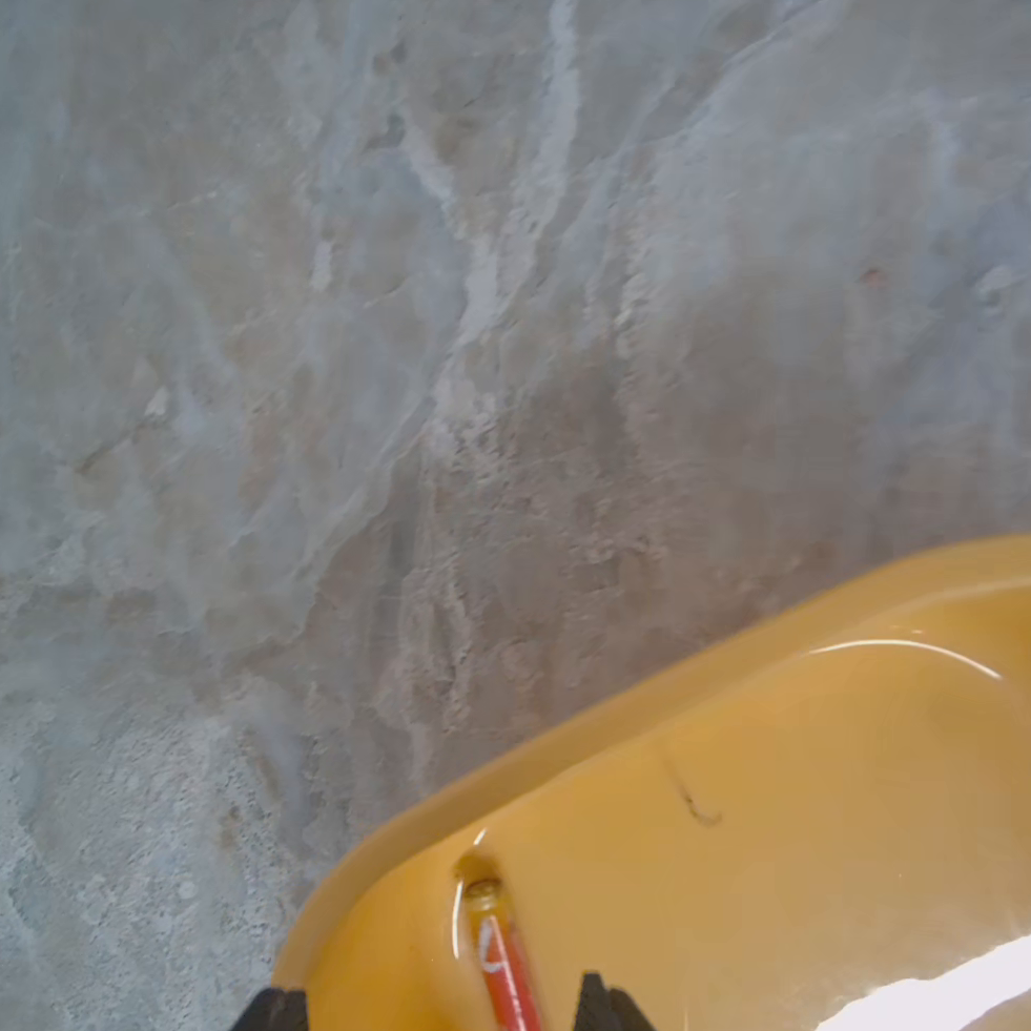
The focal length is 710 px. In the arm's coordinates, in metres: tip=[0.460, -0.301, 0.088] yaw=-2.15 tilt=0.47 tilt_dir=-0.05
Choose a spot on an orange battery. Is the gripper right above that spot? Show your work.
Orange battery: pixel (490, 913)
Going straight down, the gripper lands at: (521, 827)
Offset right in the image ≈ -0.007 m
Offset up in the image ≈ -0.019 m
Image right, in the arm's axes = (cos(yaw), sin(yaw)) = (cos(-2.15), sin(-2.15)) = (-0.547, -0.837)
Image up, in the arm's axes = (-sin(yaw), cos(yaw)) = (0.837, -0.547)
Move = offset right × image right + offset up × image up = -0.007 × (-0.547, -0.837) + (-0.019) × (0.837, -0.547) = (-0.012, 0.016) m
Target = tip + move = (0.460, -0.301) + (-0.012, 0.016) = (0.448, -0.285) m
Distance to move = √((-0.012)² + 0.016²) = 0.02000 m
Lined up (within 0.02 m)? 0.02000 ≥ 0.02, so no
